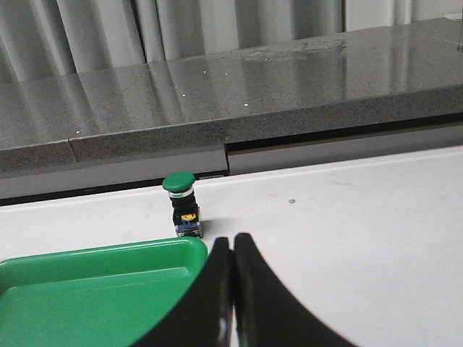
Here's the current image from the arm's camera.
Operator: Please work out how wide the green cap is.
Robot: Somewhere near 35 millimeters.
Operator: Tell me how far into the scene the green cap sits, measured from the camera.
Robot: Approximately 403 millimeters.
